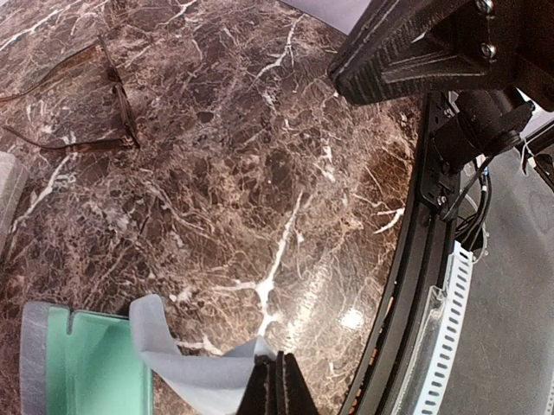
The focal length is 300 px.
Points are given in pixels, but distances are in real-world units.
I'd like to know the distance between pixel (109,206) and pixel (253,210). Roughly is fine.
It comes to 13cm.

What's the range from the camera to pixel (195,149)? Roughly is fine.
About 27cm.

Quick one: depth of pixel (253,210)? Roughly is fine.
It's roughly 27cm from the lens.

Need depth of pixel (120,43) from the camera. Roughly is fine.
I'd estimate 30cm.

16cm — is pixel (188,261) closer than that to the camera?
no

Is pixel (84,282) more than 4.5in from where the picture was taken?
yes

